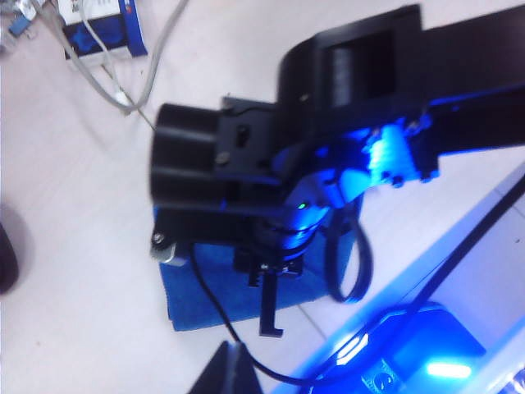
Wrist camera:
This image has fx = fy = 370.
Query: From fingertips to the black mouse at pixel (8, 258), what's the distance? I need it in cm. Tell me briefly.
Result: roughly 40 cm
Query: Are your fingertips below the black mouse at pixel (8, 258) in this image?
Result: Yes.
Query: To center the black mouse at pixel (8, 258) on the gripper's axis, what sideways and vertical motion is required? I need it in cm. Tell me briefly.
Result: Move 27 cm left and 17 cm down.
